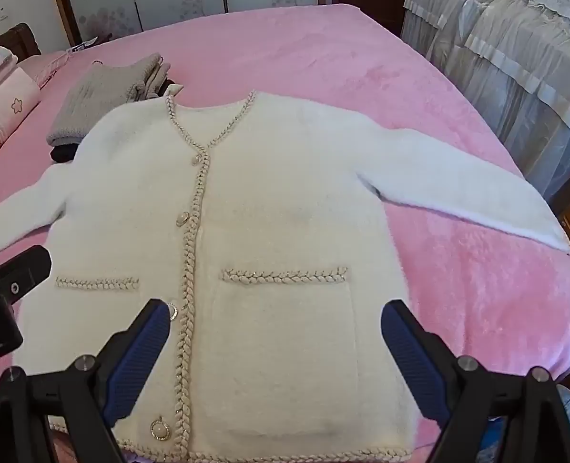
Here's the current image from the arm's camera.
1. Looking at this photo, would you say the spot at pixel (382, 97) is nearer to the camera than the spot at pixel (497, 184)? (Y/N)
N.
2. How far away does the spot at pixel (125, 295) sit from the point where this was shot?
32 centimetres, roughly.
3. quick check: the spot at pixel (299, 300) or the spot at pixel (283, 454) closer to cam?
The spot at pixel (283, 454) is nearer the lens.
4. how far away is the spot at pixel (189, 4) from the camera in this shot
That's 161 centimetres.
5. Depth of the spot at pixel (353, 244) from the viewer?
About 35 centimetres.
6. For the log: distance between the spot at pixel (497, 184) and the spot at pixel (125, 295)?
It comes to 59 centimetres.
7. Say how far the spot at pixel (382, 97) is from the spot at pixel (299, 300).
About 49 centimetres apart.
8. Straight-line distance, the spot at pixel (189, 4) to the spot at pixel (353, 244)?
228 centimetres
